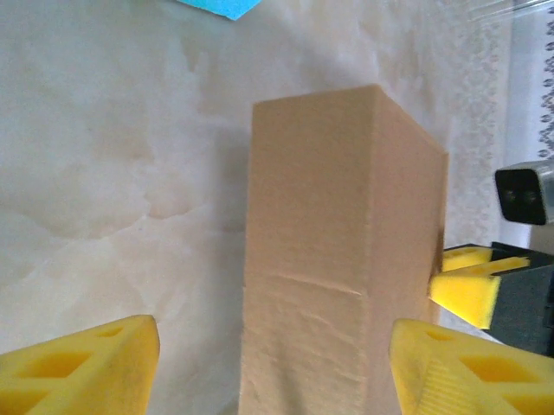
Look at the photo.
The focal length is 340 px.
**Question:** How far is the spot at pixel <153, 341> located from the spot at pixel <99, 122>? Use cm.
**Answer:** It comes to 7.8 cm.

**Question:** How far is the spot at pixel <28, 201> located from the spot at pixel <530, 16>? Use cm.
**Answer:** It comes to 78.6 cm.

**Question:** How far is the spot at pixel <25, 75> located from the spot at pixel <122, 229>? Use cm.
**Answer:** It comes to 5.8 cm.

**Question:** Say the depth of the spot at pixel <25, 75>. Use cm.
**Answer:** Roughly 10.4 cm.

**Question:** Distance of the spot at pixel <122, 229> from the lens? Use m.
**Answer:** Somewhere near 0.128 m.

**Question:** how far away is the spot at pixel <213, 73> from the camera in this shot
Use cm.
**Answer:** 15.2 cm, roughly.

